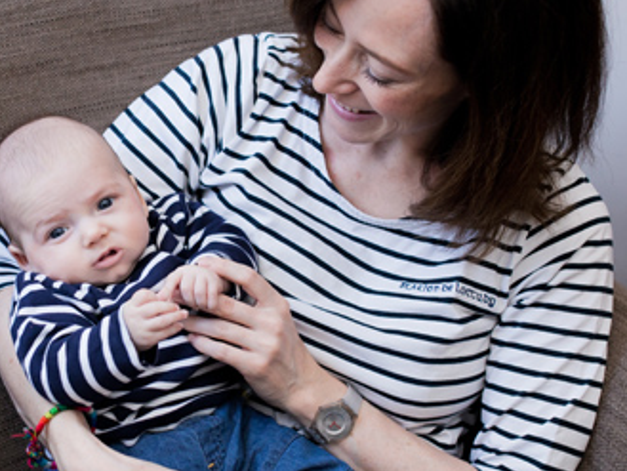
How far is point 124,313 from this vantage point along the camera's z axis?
1036 mm

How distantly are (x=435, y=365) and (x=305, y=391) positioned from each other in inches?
5.7

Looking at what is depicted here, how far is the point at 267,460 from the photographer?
113 cm

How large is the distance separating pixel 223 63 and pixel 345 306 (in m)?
0.31

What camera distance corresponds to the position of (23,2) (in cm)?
123

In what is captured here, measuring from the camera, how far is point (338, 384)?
117cm

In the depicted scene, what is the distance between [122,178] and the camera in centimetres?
115

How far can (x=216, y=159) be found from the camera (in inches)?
50.3

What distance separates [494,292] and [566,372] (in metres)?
0.11

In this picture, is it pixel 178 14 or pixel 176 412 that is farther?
pixel 178 14

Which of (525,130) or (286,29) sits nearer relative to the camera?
(525,130)

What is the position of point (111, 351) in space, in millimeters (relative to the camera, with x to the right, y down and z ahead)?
(-187, 108, 1030)

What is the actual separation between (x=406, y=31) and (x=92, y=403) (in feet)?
1.53

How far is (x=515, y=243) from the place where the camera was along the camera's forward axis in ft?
3.96

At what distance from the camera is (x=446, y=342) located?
47.2 inches

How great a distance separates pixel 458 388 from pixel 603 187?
2.78ft

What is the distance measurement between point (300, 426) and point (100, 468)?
225 millimetres

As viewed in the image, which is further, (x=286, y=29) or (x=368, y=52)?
(x=286, y=29)

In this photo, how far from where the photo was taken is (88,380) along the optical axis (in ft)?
3.41

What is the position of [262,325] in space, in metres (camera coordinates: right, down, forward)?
(-0.05, 0.09, 1.11)

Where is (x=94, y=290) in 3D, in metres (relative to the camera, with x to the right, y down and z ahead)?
(-0.22, 0.06, 1.10)
